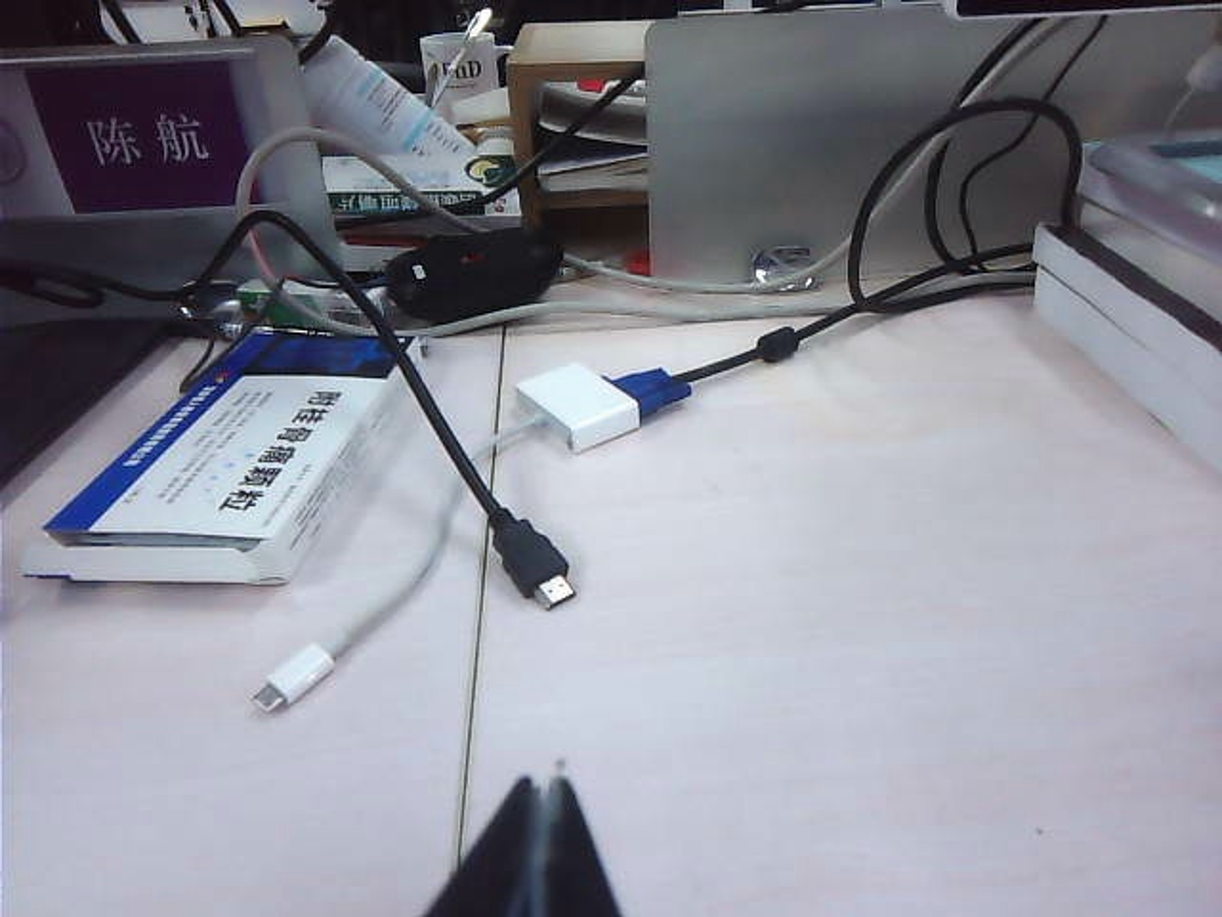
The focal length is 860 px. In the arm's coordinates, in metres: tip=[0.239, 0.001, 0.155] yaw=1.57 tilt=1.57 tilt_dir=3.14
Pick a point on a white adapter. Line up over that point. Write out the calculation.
White adapter: at (577, 407)
Spot straight below the gripper: below the image
Error right in the image ≈ -0.023 m
Error up in the image ≈ 0.317 m
Image right, in the arm's axes = (cos(yaw), sin(yaw)) = (cos(1.57), sin(1.57)) = (0.001, 1.000)
Image up, in the arm's axes = (-sin(yaw), cos(yaw)) = (-1.000, 0.001)
Move = error right × image right + error up × image up = -0.023 × (0.001, 1.000) + 0.317 × (-1.000, 0.001) = (-0.317, -0.023) m
Target = tip + move = (0.239, 0.001) + (-0.317, -0.023) = (-0.078, -0.022) m
Length of the move = √((-0.317)² + (-0.023)²) = 0.318 m
Lined up before moving (within 0.02 m)? 0.318 ≥ 0.02, so no
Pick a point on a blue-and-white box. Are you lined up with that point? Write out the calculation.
Blue-and-white box: at (218, 461)
Spot straight below the gripper: below the image
Error right in the image ≈ -0.175 m
Error up in the image ≈ 0.264 m
Image right, in the arm's axes = (cos(yaw), sin(yaw)) = (cos(1.57), sin(1.57)) = (0.001, 1.000)
Image up, in the arm's axes = (-sin(yaw), cos(yaw)) = (-1.000, 0.001)
Move = error right × image right + error up × image up = -0.175 × (0.001, 1.000) + 0.264 × (-1.000, 0.001) = (-0.264, -0.175) m
Target = tip + move = (0.239, 0.001) + (-0.264, -0.175) = (-0.025, -0.174) m
Length of the move = √((-0.264)² + (-0.175)²) = 0.317 m
Lined up (within 0.02 m)? 0.317 ≥ 0.02, so no
